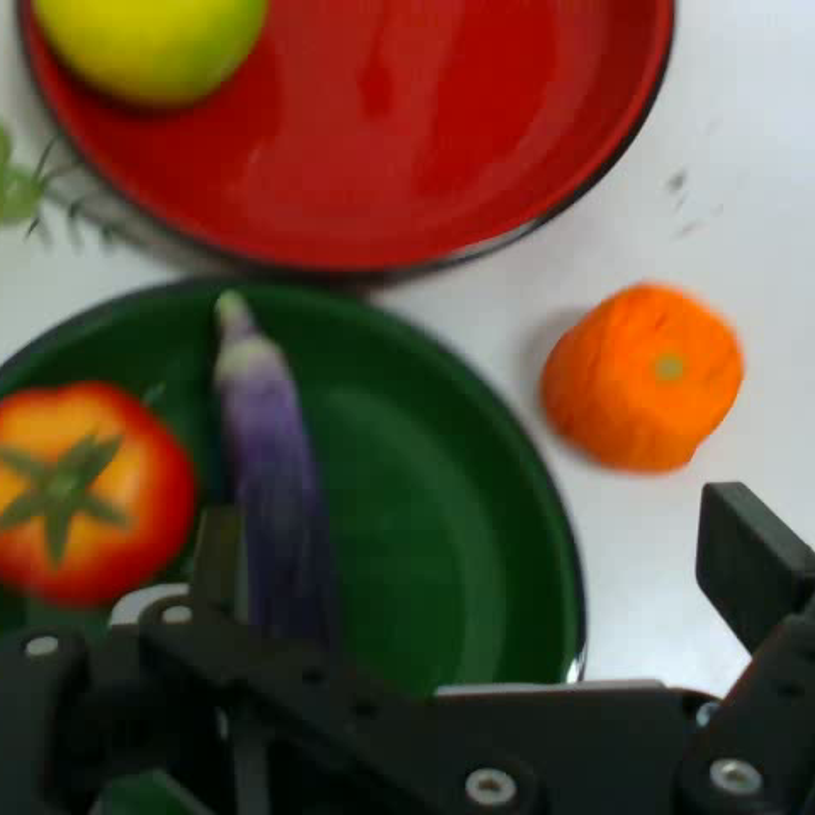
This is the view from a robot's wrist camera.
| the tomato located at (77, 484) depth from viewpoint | 301 millimetres |
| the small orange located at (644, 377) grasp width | 54 millimetres |
